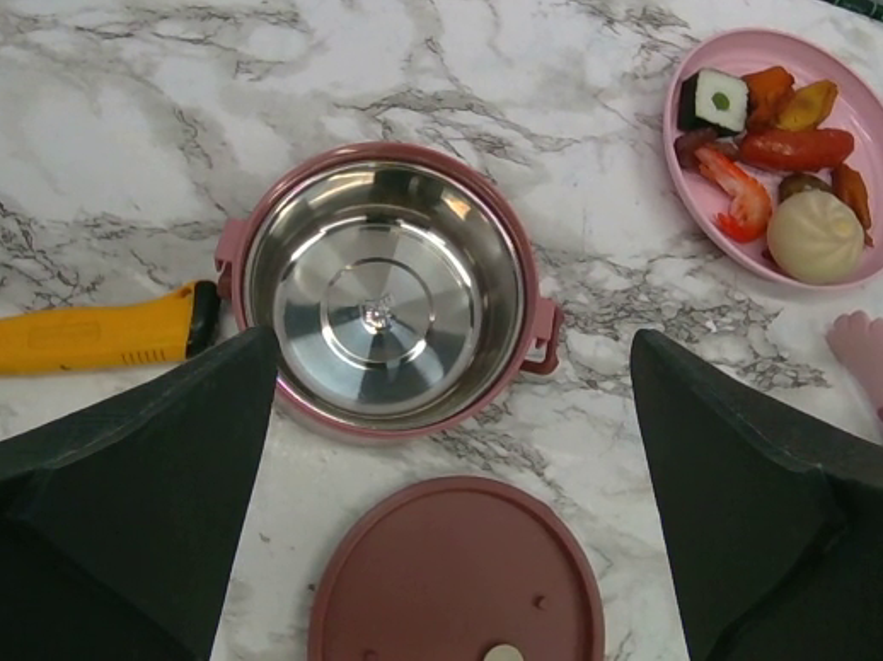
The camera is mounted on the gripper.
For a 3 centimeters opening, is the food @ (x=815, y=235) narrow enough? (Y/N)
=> N
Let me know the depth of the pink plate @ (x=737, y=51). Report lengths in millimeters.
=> The camera is 490 millimeters from the pink plate @ (x=737, y=51).
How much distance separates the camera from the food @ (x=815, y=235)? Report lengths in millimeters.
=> The camera is 402 millimeters from the food @ (x=815, y=235).
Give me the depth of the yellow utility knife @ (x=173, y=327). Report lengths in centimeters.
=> Close to 32.2 centimeters.
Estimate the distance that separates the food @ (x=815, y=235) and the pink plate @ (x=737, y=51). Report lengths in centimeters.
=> I get 16.5 centimeters.
